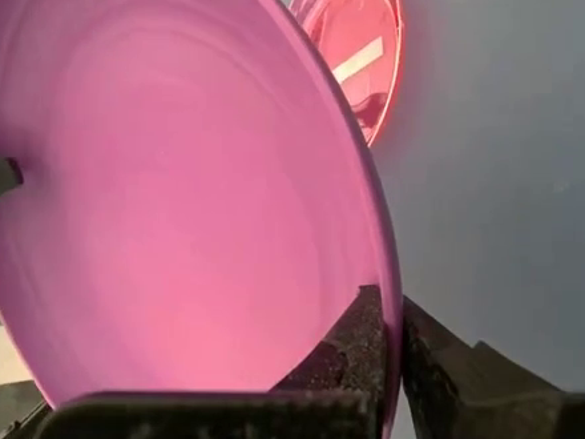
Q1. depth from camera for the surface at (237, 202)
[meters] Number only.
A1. 0.140

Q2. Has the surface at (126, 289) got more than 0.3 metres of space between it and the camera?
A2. no

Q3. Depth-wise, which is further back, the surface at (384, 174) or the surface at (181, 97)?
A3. surface at (384, 174)

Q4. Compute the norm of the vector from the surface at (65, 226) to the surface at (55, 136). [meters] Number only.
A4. 0.037

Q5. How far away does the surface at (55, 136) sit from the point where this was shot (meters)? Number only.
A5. 0.177

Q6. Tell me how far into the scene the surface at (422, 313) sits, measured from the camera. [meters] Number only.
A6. 0.086

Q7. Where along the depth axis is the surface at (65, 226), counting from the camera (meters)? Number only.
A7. 0.189

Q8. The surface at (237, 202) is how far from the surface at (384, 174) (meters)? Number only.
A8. 0.138

